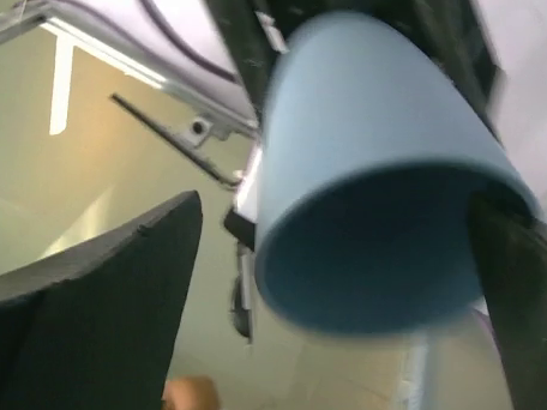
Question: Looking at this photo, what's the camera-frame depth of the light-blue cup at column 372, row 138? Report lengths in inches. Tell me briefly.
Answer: About 4.4 inches from the camera.

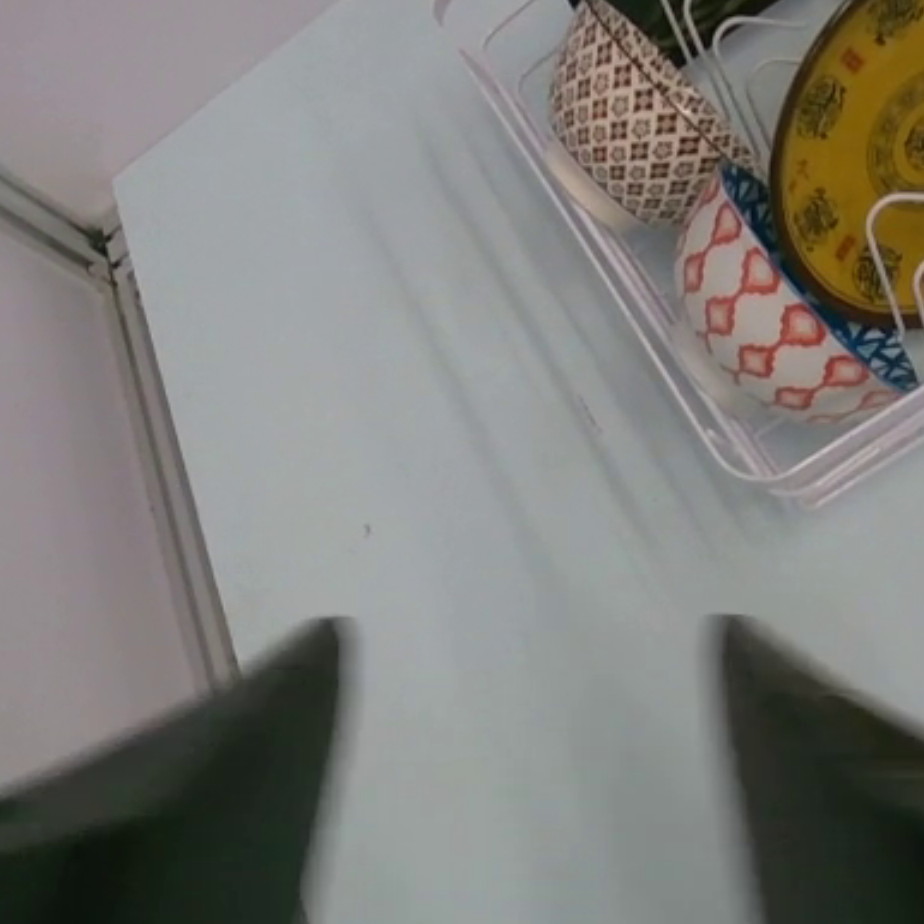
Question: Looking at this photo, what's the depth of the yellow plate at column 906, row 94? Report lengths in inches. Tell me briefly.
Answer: About 14.1 inches from the camera.

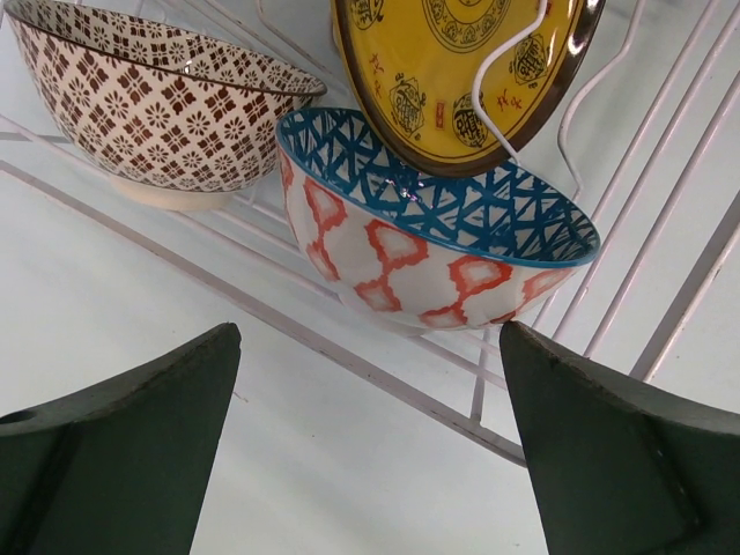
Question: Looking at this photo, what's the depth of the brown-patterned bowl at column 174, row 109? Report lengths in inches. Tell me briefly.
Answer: About 6.3 inches from the camera.

